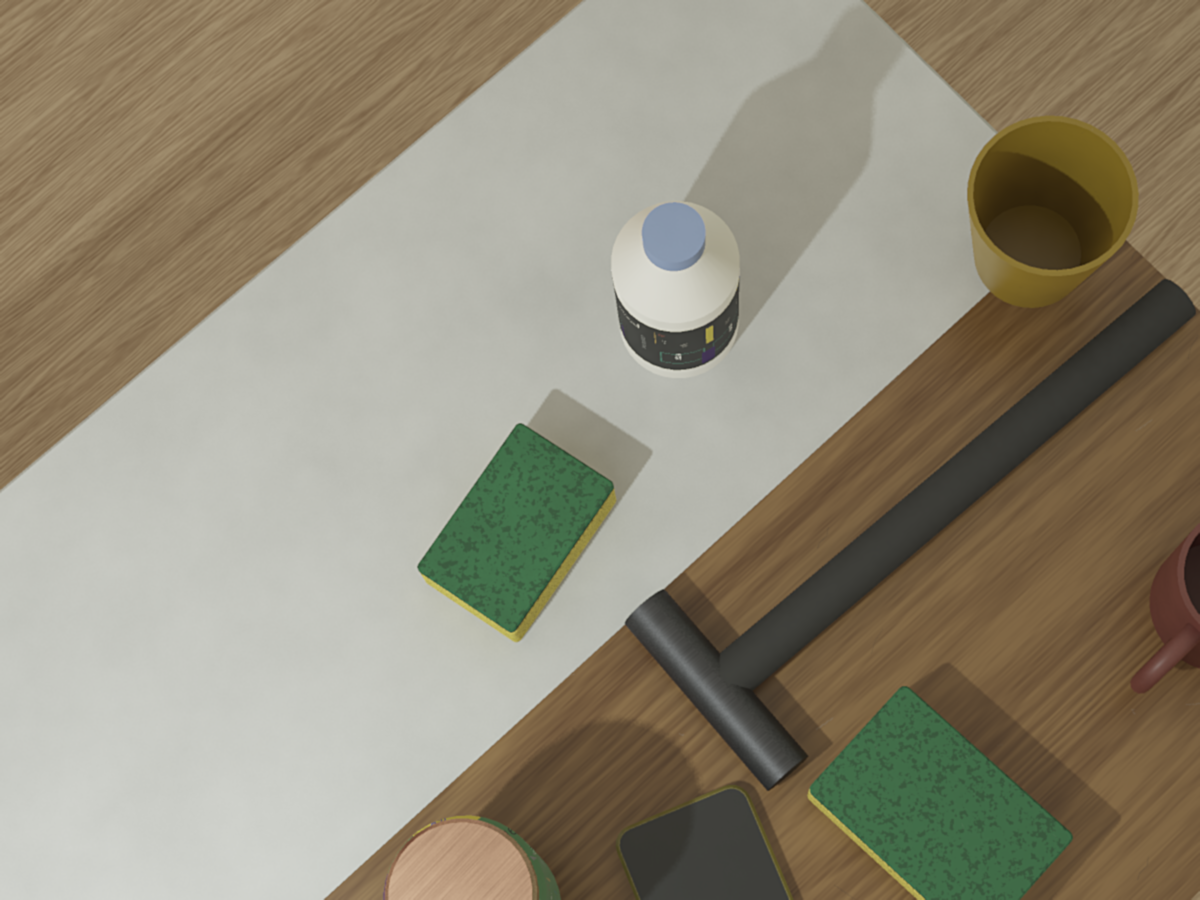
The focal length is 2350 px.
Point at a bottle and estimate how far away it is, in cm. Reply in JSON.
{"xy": [677, 288], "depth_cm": 112.1}
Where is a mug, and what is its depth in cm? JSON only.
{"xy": [1174, 613], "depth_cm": 113.4}
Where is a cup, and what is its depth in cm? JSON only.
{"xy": [1048, 208], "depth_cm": 123.5}
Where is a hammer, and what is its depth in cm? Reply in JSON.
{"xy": [887, 544], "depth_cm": 117.4}
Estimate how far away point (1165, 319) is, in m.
1.20
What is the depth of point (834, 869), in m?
1.16
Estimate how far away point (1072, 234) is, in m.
1.23
